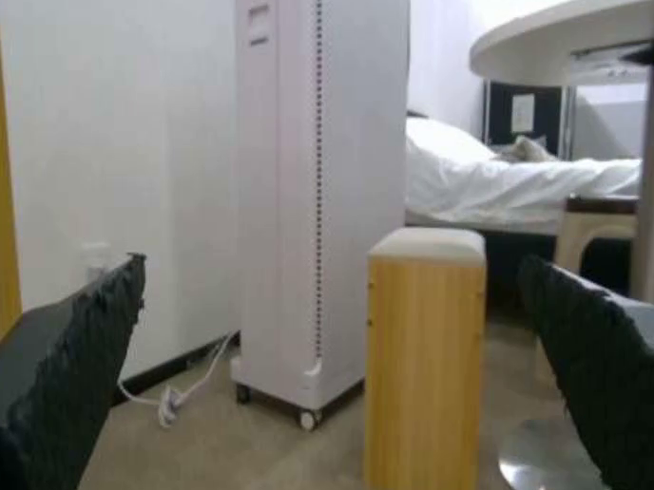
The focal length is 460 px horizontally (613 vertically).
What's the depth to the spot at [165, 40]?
Roughly 1.48 meters from the viewpoint.
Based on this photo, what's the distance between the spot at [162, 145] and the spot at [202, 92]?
Roughly 0.24 meters in a straight line.
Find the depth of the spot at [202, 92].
Estimated at 1.63 meters.
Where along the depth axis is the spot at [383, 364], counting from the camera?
Depth: 0.98 meters.
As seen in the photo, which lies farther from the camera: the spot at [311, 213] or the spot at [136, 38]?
My answer is the spot at [136, 38].
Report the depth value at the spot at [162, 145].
1.49 meters from the camera.
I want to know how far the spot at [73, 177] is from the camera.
It's about 1.24 meters away.
